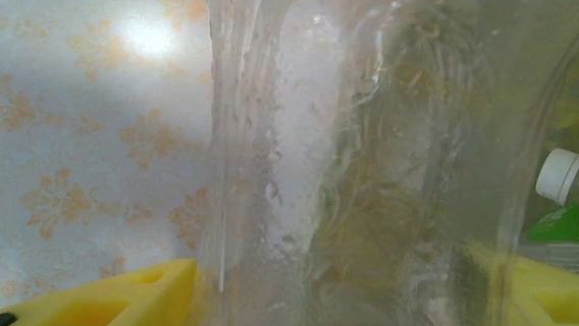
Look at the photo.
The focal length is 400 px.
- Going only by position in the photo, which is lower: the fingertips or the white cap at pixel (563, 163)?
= the fingertips
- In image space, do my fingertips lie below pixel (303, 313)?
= no
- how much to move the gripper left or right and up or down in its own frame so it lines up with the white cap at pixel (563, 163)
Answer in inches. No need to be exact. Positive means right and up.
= [5, -2]
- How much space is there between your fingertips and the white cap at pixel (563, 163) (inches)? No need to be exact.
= 7
